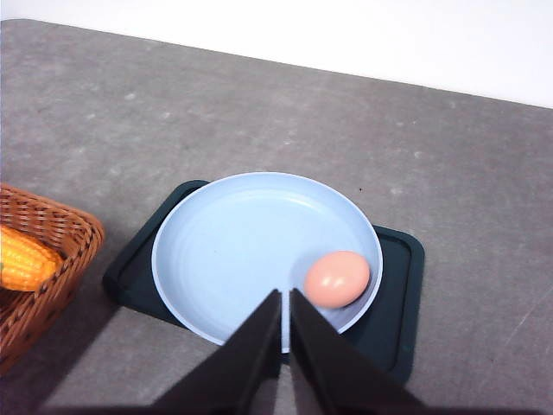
Operator: I want to know how far point x=464, y=45 is from the camera. I need it in millimetres.
Robot: about 586 millimeters
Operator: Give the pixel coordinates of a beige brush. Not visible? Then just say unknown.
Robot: unknown
Operator: What is the distance between the camera and the egg at pixel x=337, y=277, in millimetres? Not visible? Then just say unknown.
Robot: about 310 millimeters
Operator: Roughly how much farther back than point x=342, y=377 is point x=476, y=14, in millimetres?
Robot: about 481 millimeters
